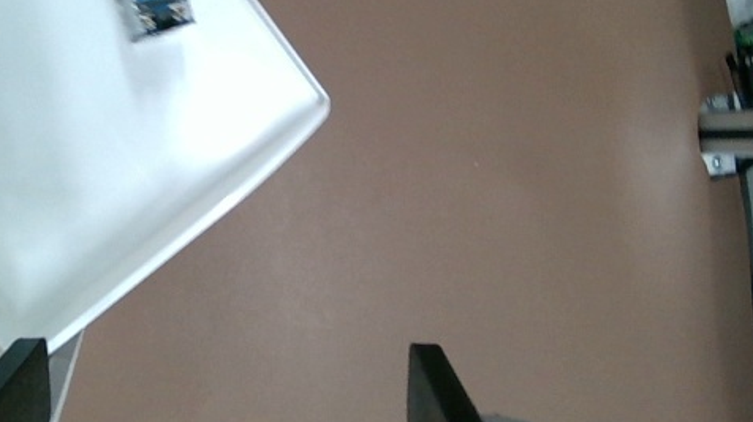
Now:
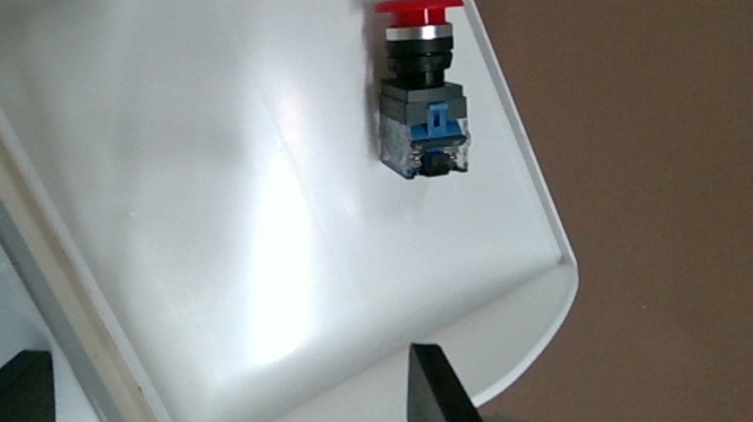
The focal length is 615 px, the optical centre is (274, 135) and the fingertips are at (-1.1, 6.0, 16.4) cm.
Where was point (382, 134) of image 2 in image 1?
[128, 14]
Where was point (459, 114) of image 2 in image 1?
out of view
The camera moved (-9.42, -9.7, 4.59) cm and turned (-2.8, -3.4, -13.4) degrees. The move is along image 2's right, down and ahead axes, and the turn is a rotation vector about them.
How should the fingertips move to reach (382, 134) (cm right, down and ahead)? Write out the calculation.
Same point in image 1: (128, 14)
Lens distortion: small
With the camera's turn undone = (128, 14) rotated by (2.8, 3.4, 13.4) degrees = (200, -42)
Parallax in x = 200 - 382 = -182 px
Pixels from centre = 200 - 274 = -74 px
Depth = (focal length * move right - pixels from centre * move ahead) / parallax = (615 * (-9.42) - (-74) * 4.59) / (-182) = (-5793.3 - (-339.66)) / (-182) = -5453.64 / (-182) = 30.0 cm
Right of the camera = (x - centre x) * depth / focal length = (382 - 274) * 30.0 / 615 = 5.3 cm
Down from the camera = (y - centre y) * depth / focal length = (134 - 135) * 30.0 / 615 = 0.0 cm
Offset = (right, down, depth) - fingertips = (5.3, 0.0, 30.0) - (-1.1, 6.0, 16.4) = (6.4, -6.0, 13.6) cm
Is that point where the fingertips would close? no
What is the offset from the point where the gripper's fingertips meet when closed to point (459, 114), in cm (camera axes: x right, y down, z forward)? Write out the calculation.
Same point in image 1: out of view, so can't triangulate
Depth ≈ 27.0 cm
Right of the camera = (x - centre x) * depth / focal length = (459 - 274) * 27.0 / 615 = 8.1 cm
Down from the camera = (y - centre y) * depth / focal length = (114 - 135) * 27.0 / 615 = -0.9 cm
Offset = (right, down, depth) - fingertips = (8.1, -0.9, 27.0) - (-1.1, 6.0, 16.4) = (9.2, -6.9, 10.6) cm
Is that point where the fingertips would close? no
